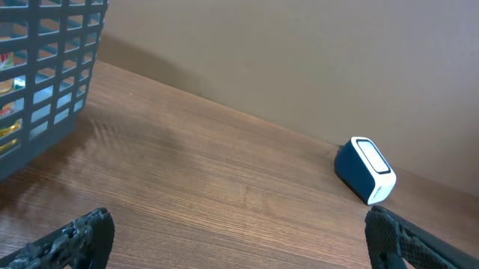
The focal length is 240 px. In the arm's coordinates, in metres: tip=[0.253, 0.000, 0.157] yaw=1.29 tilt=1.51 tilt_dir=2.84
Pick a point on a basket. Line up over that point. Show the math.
Basket: at (55, 66)
Where the gripper would land: below the image
Error right in the image ≈ -0.173 m
Error up in the image ≈ 0.168 m
Image right, in the arm's axes = (cos(yaw), sin(yaw)) = (cos(1.29), sin(1.29)) = (0.277, 0.961)
Image up, in the arm's axes = (-sin(yaw), cos(yaw)) = (-0.961, 0.277)
Move = error right × image right + error up × image up = -0.173 × (0.277, 0.961) + 0.168 × (-0.961, 0.277) = (-0.209, -0.120) m
Goal = tip + move = (0.253, 0.000) + (-0.209, -0.120) = (0.044, -0.120) m
Distance to move = √((-0.209)² + (-0.120)²) = 0.241 m
Lined up before the move (within 0.02 m)? 0.241 ≥ 0.02, so no
